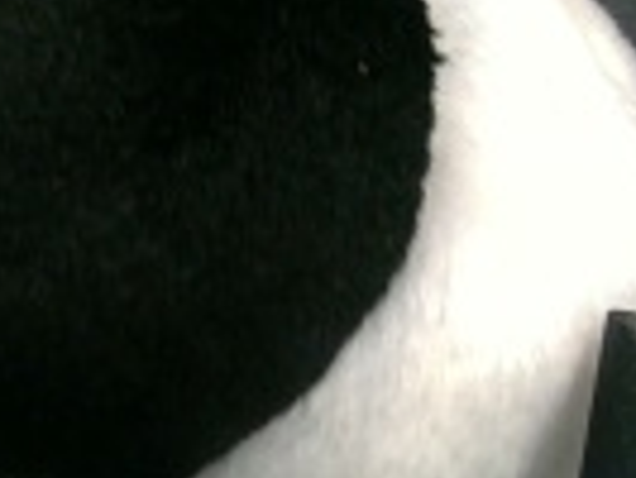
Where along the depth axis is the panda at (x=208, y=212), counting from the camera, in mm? Roughly 107 mm.
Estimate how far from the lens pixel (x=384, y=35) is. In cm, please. Around 11.4 cm.
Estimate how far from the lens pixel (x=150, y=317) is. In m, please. Its depth is about 0.105 m.
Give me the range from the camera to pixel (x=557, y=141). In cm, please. The camera is 12.8 cm from pixel (x=557, y=141).
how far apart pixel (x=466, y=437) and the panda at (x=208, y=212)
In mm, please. About 38 mm apart.
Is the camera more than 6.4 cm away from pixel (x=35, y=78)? yes
